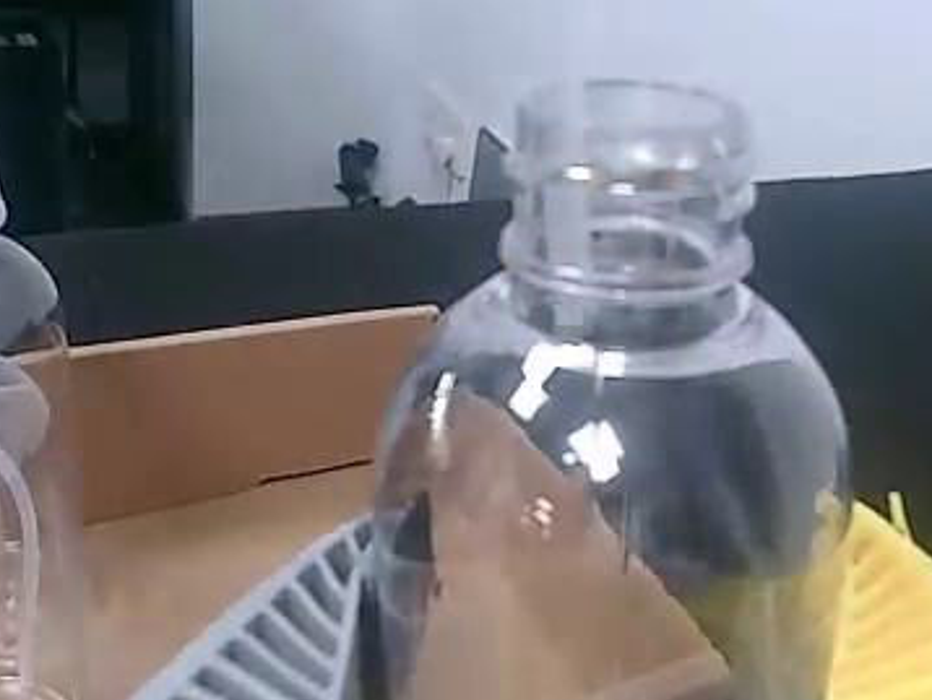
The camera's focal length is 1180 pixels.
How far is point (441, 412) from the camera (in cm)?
10.2
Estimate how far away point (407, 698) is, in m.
0.106
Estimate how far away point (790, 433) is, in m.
0.099
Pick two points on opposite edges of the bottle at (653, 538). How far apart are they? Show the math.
True size ≈ 4.2 cm
Edges: (373, 532), (839, 542)
Size in pixels = √((839 - 373)² + (542 - 532)²) = 466 px
